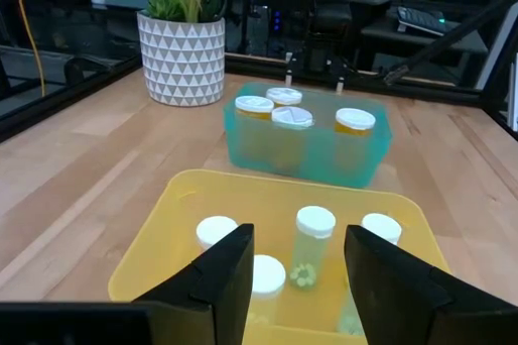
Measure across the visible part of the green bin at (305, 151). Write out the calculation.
Real size: about 18.2 cm
Edge pixels: (223, 121), (388, 147)
Size in pixels = sqrt((388 - 223)^2 + (147 - 121)^2) = 167 px
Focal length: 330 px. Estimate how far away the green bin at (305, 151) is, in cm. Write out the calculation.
Depth = focal length * real size / size in pixels = 330 * 18.2 / 167 = 36.0 cm
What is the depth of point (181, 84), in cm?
50.6
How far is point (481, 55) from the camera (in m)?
0.90
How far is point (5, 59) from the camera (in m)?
3.22
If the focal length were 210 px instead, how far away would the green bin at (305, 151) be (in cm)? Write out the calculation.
Depth = focal length * real size / size in pixels = 210 * 18.2 / 167 = 22.9 cm
